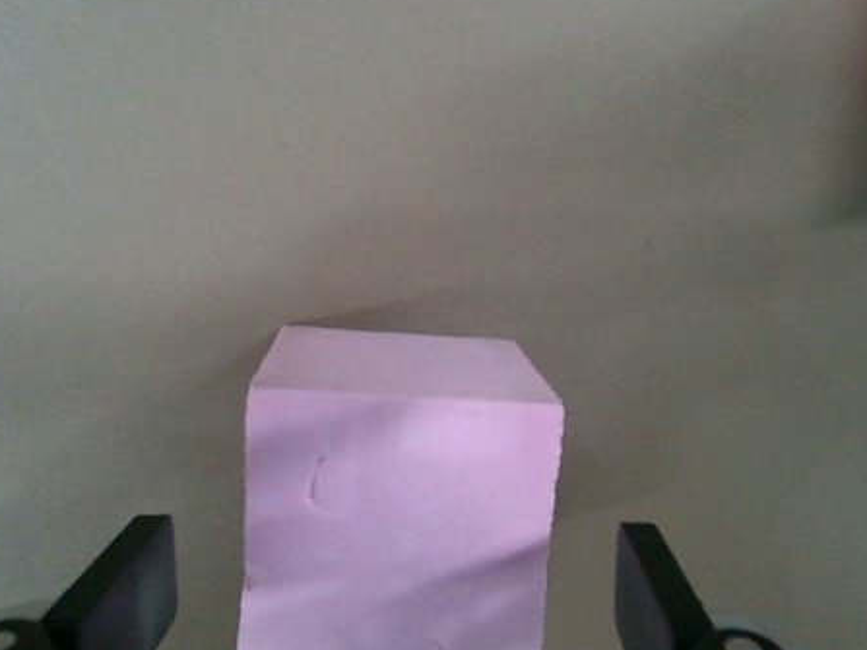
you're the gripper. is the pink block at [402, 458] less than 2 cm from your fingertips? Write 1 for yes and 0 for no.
0
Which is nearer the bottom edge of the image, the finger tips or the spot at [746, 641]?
the spot at [746, 641]
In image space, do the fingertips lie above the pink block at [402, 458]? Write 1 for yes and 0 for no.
0
